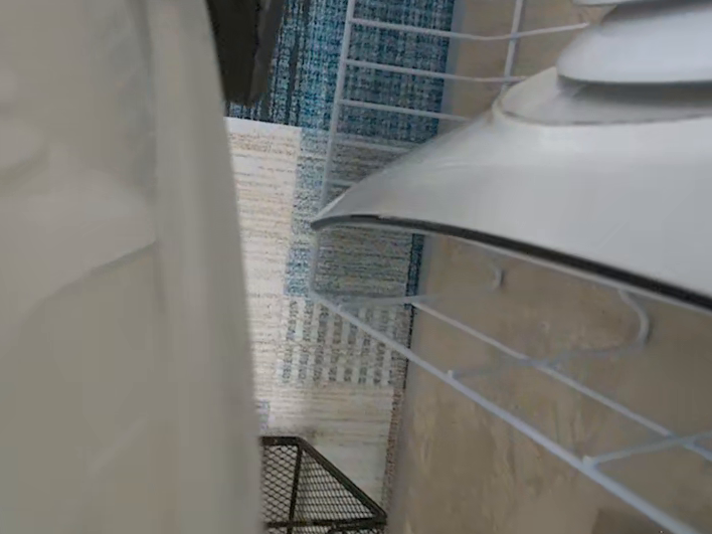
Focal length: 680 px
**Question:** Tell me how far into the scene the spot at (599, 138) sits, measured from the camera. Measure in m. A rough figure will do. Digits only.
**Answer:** 0.16

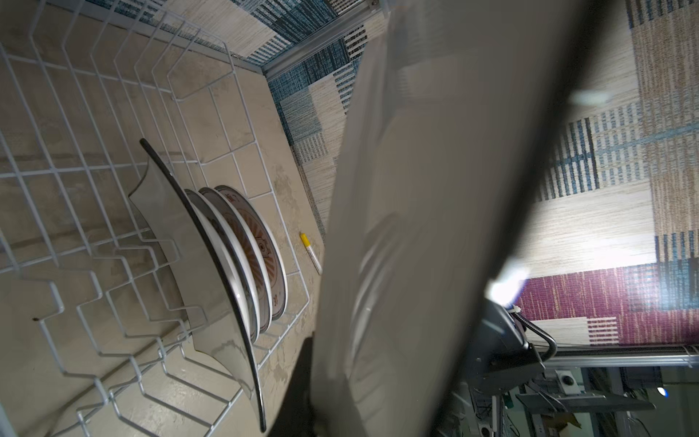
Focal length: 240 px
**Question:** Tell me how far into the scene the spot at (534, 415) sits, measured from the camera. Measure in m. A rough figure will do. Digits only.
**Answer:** 0.07

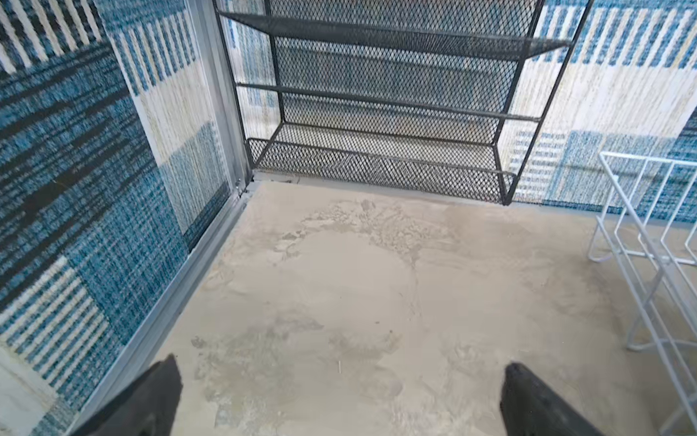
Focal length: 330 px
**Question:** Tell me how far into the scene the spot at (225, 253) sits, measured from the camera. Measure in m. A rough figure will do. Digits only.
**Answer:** 0.44

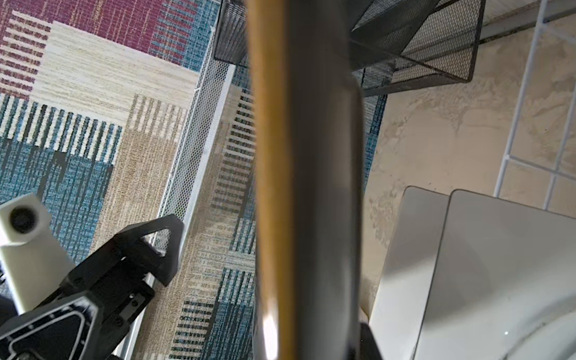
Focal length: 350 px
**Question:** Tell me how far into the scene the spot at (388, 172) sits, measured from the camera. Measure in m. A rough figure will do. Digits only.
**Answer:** 0.69

